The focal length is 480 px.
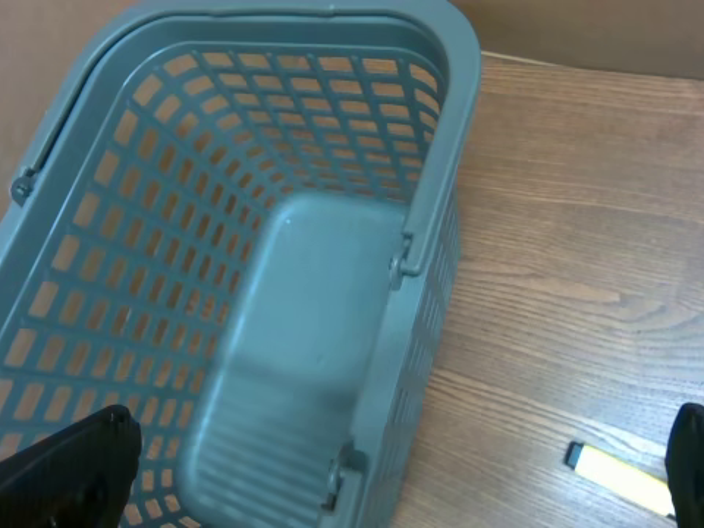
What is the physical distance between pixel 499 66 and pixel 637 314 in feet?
1.098

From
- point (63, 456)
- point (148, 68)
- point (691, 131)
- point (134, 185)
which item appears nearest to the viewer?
point (63, 456)

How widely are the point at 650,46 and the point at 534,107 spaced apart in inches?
5.12

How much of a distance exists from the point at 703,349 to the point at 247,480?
456mm

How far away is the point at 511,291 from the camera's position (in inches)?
18.83

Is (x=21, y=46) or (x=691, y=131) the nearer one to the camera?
(x=21, y=46)

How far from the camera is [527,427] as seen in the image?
434 mm

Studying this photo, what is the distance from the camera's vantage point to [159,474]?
0.087m

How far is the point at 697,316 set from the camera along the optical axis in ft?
1.347

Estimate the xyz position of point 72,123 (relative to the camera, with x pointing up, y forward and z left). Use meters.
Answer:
(0.097, 0.346, 0.194)

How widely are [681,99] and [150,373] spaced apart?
0.609 m

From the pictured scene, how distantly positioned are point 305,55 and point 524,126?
0.304m

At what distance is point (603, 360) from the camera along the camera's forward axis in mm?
428

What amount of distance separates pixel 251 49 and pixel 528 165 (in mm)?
320

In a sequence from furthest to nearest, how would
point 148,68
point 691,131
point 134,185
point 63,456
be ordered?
point 691,131, point 134,185, point 148,68, point 63,456

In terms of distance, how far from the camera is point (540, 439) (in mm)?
426

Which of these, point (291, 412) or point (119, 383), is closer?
point (119, 383)

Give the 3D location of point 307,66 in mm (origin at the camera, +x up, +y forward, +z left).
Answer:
(146, 355, 32)

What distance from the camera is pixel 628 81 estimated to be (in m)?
0.506

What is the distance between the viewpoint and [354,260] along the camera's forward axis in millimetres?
532

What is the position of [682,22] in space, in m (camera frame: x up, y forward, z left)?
(0.238, 0.440, -0.326)

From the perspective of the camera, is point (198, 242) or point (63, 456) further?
point (198, 242)

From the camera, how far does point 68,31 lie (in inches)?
17.93
